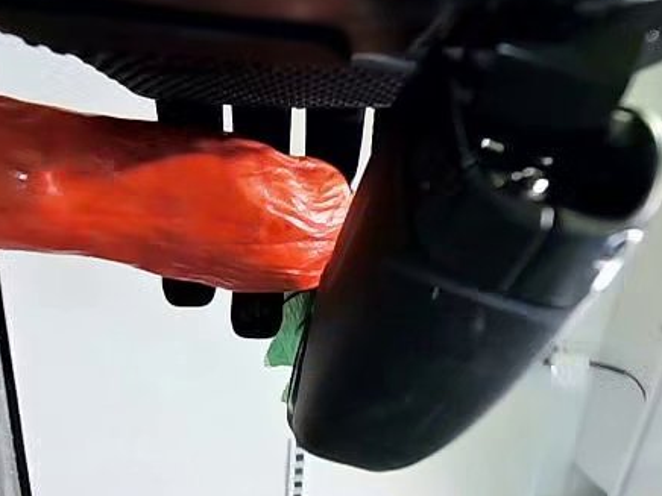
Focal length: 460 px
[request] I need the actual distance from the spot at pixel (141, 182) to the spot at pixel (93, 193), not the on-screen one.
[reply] around 9 mm
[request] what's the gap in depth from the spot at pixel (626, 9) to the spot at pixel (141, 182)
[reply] around 34 mm
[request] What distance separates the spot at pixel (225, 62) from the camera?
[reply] around 64 mm
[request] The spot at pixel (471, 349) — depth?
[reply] around 69 mm
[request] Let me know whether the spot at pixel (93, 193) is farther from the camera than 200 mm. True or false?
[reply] false
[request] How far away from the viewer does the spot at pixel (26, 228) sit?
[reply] around 83 mm
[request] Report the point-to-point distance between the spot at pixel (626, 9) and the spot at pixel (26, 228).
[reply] around 96 mm
